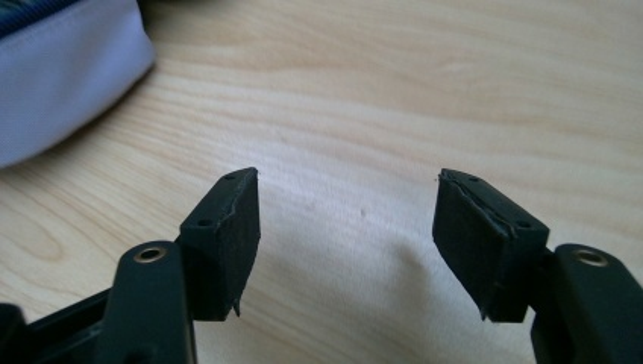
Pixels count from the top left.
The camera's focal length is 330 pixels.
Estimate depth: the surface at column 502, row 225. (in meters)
about 0.070 meters
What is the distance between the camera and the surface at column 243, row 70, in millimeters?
about 160 millimeters
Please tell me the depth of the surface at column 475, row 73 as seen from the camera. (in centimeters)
about 15.9 centimeters
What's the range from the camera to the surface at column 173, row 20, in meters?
about 0.179 meters
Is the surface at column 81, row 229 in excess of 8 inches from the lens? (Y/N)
N
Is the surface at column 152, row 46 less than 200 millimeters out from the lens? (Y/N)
Y
